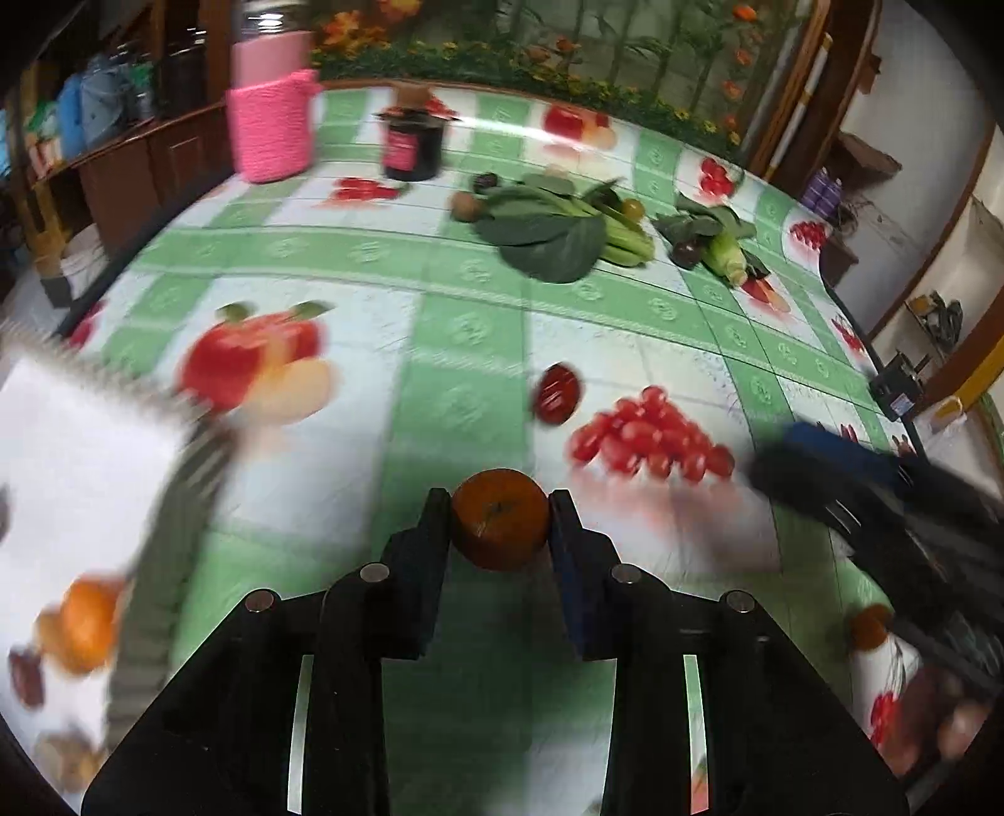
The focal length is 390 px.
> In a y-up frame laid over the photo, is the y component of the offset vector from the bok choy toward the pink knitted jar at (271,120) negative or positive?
positive
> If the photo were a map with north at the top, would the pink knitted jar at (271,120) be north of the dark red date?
yes
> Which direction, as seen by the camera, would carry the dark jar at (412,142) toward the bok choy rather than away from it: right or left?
right
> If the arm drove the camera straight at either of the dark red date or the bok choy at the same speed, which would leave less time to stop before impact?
the dark red date
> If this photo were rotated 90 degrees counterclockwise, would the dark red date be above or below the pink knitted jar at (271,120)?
above
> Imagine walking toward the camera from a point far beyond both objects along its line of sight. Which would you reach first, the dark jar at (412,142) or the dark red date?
the dark jar
